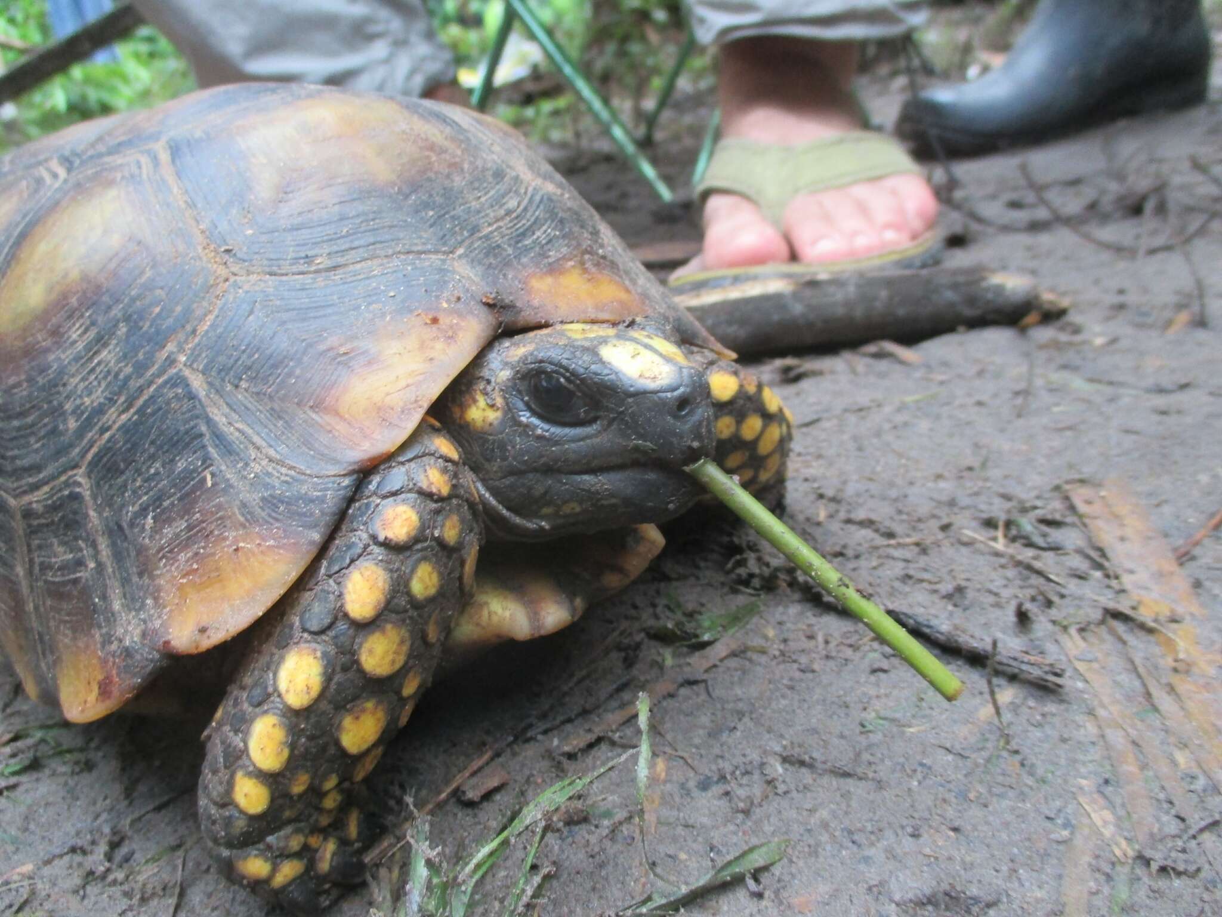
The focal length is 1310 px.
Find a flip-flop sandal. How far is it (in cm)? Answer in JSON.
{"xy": [804, 177], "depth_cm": 60.2}
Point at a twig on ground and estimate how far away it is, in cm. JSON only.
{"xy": [484, 759], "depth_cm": 35.5}
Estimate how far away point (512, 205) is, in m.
0.367
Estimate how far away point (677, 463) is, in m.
0.330
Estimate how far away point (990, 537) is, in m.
0.406
